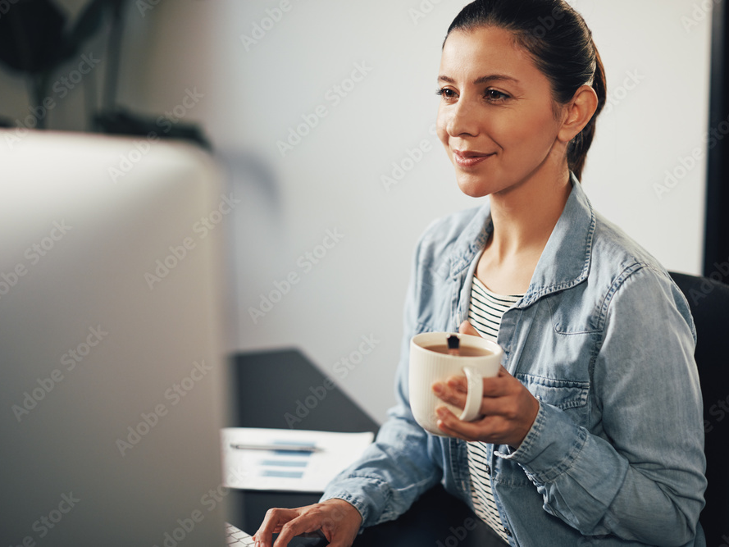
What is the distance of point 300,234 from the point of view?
243 cm

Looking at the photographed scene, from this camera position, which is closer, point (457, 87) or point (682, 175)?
point (457, 87)

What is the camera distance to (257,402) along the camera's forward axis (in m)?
1.42

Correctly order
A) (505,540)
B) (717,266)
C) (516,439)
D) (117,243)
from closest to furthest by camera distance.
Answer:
(117,243)
(516,439)
(505,540)
(717,266)

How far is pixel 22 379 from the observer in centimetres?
33

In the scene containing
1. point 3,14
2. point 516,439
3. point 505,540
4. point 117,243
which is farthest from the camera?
point 3,14

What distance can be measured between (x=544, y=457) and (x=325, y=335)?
1.76 meters

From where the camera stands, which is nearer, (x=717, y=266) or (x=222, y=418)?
(x=222, y=418)

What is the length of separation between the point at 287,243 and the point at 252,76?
65cm

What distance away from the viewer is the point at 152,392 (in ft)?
1.08

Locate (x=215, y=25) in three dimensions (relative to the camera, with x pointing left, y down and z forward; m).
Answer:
(0.56, -0.94, 2.34)

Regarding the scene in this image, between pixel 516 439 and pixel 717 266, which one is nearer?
pixel 516 439

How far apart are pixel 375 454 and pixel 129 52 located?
6.62ft

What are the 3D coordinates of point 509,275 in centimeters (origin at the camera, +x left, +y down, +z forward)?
(-24, 0, 103)

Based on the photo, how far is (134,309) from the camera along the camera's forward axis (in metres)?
0.33

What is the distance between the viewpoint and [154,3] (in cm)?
236

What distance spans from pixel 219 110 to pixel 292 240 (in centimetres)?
57

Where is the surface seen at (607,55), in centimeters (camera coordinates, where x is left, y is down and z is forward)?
(-71, -64, 180)

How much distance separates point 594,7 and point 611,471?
1.52 m

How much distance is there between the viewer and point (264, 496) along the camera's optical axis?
0.98 metres

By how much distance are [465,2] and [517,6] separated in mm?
1299

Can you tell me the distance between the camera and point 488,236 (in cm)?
114

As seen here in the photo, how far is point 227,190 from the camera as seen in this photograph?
7.86 feet
